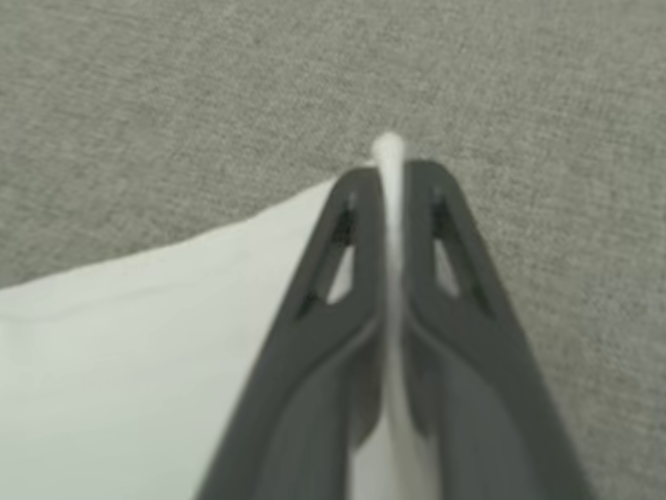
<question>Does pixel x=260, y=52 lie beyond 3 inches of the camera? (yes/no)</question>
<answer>yes</answer>
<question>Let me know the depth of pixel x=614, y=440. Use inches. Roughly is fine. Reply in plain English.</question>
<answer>That's 6 inches.</answer>
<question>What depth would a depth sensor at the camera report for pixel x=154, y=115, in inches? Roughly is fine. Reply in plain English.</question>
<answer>It's about 7 inches away.</answer>
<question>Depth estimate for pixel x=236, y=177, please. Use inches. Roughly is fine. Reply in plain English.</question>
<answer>About 7 inches from the camera.</answer>
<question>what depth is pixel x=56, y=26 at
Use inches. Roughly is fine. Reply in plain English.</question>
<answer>Close to 8 inches.</answer>
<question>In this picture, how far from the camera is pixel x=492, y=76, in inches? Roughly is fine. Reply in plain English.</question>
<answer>Maybe 7 inches.</answer>
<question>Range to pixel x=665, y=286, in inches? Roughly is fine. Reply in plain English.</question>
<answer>I'd estimate 6 inches.</answer>
